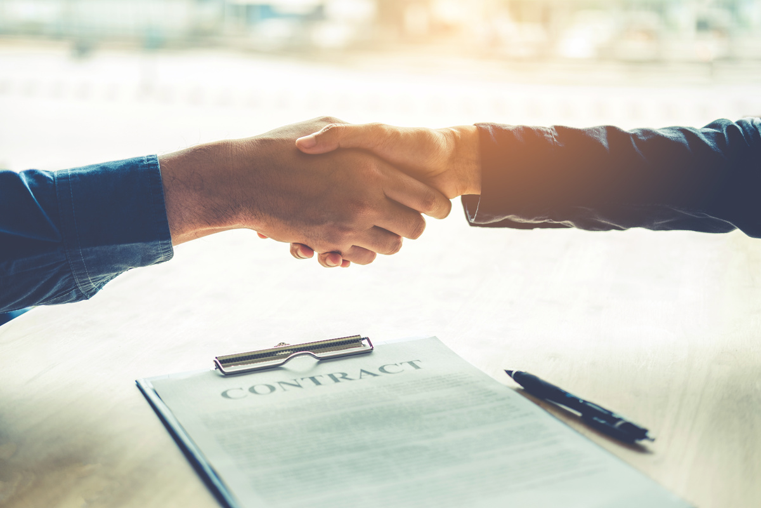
The length of the metal clip on clipboard at (292, 352) is what, in centimetres? No need to be exact.
12 centimeters
Verify: width of the pen at (583, 408) > 3 centimeters?
no
How far into the scene is the metal clip on clipboard at (292, 352), counting from the camera, in centimetres? No need to be exact.
71 centimeters
